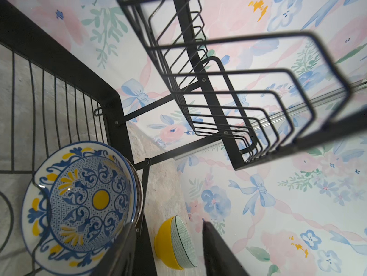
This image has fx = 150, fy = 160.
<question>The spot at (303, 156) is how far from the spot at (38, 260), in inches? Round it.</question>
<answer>35 inches</answer>
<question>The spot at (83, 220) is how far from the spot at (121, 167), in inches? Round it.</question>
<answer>3 inches</answer>
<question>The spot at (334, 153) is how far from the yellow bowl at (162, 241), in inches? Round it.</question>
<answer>31 inches</answer>
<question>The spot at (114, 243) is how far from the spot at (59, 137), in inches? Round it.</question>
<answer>8 inches</answer>
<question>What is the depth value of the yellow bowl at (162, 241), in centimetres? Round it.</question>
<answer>35 centimetres</answer>
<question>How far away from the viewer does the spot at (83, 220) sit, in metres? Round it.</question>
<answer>0.17 metres</answer>
